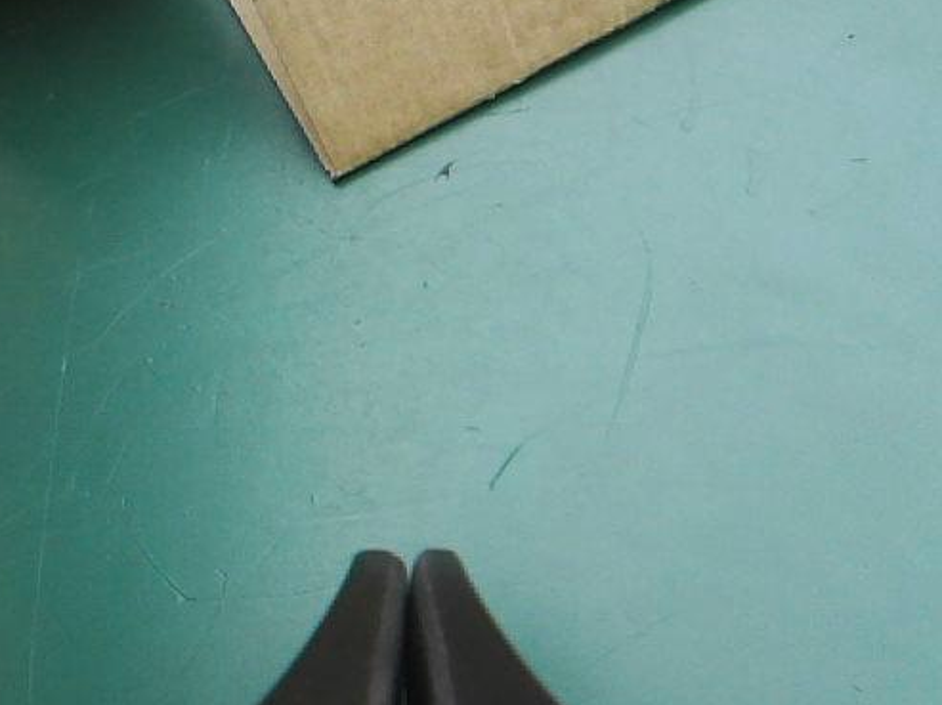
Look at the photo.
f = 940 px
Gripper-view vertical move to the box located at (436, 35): Up.
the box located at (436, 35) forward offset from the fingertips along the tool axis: 0.150 meters.
